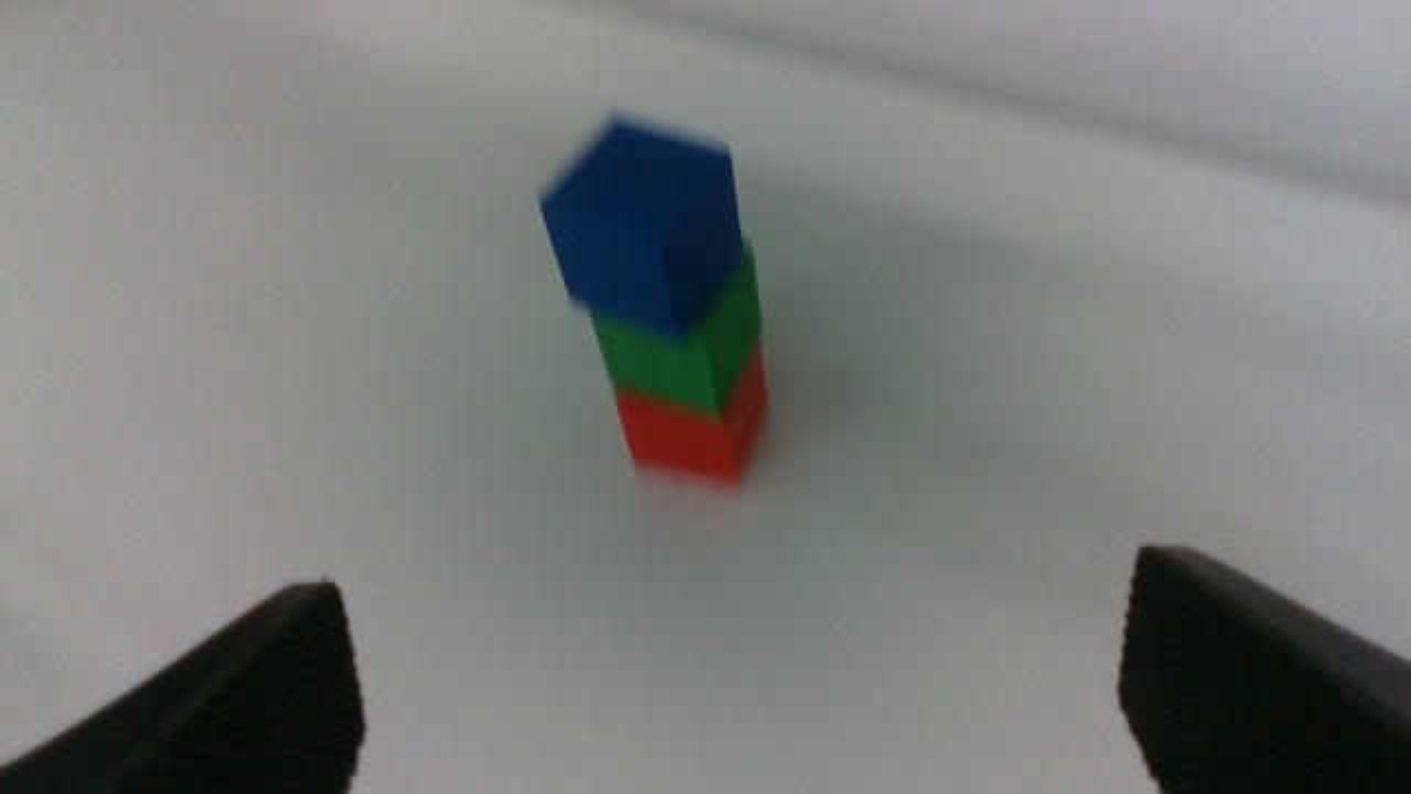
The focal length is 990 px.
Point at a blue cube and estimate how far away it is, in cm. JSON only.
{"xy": [640, 206], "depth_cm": 33.9}
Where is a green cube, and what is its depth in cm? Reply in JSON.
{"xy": [677, 371], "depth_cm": 39.0}
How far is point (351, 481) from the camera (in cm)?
46.4
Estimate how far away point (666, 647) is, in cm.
39.9
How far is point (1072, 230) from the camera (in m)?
0.526
